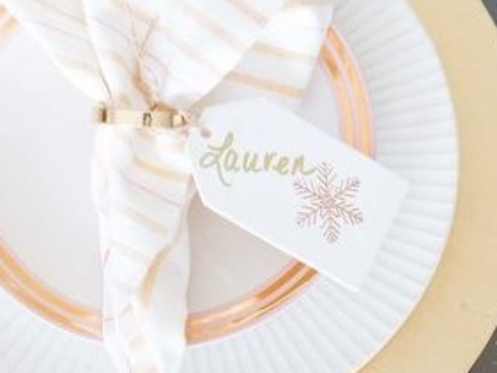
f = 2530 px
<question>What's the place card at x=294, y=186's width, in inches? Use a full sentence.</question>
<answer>The breadth of the place card at x=294, y=186 is about 2.3 inches.</answer>
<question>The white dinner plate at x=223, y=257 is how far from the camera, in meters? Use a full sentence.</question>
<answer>The camera is separated from the white dinner plate at x=223, y=257 by 1.175 meters.</answer>
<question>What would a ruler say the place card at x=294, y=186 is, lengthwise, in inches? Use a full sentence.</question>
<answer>The longest measurement of the place card at x=294, y=186 is around 4.0 inches.</answer>
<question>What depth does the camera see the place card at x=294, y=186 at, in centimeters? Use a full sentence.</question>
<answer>The z-distance from the camera to the place card at x=294, y=186 is 115.8 centimeters.</answer>
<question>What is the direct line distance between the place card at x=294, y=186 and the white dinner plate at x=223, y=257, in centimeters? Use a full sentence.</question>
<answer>Between the place card at x=294, y=186 and the white dinner plate at x=223, y=257, the distance is 5.1 centimeters.</answer>
